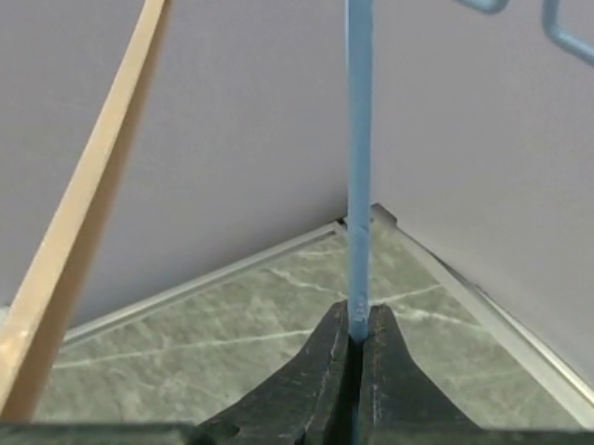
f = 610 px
As for the point at (326, 127) and the point at (309, 362), the farther away is the point at (326, 127).
The image puts the point at (368, 315) at a depth of 13.3 cm.
In camera coordinates, the point at (137, 355) has a depth of 55.6 cm.
